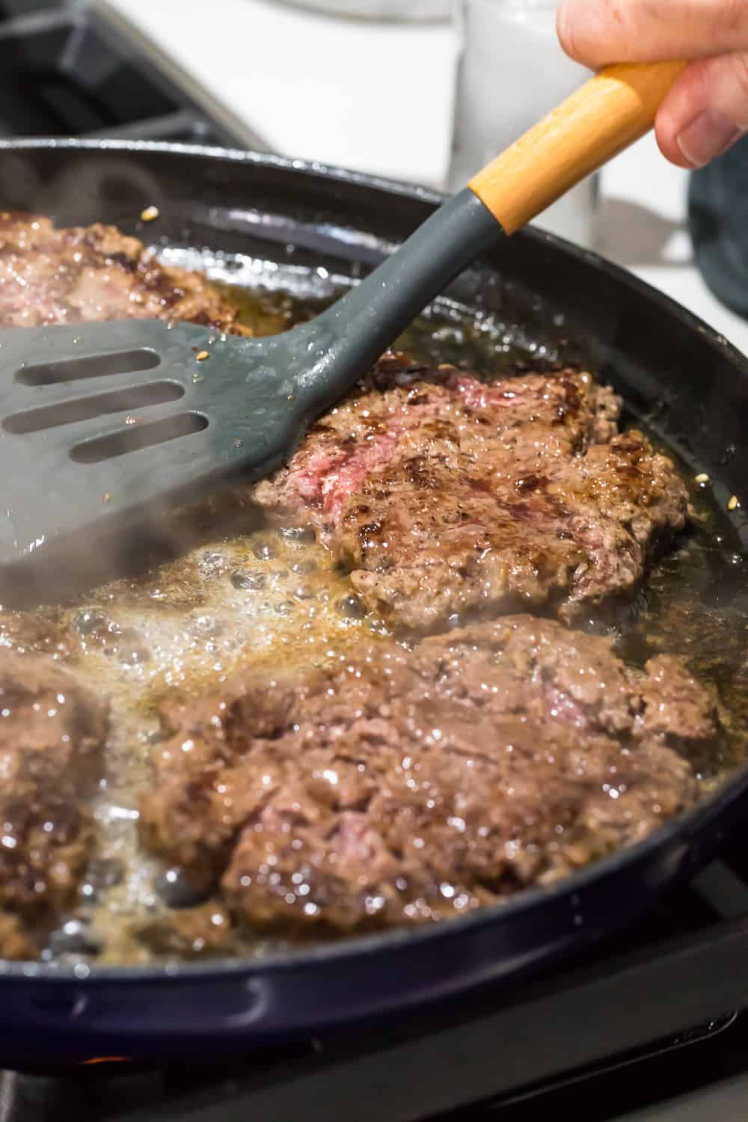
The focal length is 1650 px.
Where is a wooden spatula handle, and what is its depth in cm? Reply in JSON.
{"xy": [573, 140], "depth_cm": 39.5}
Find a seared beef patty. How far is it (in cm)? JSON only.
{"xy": [422, 776], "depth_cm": 33.2}
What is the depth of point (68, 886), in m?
0.320
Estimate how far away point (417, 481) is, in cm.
39.4
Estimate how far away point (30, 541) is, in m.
0.362
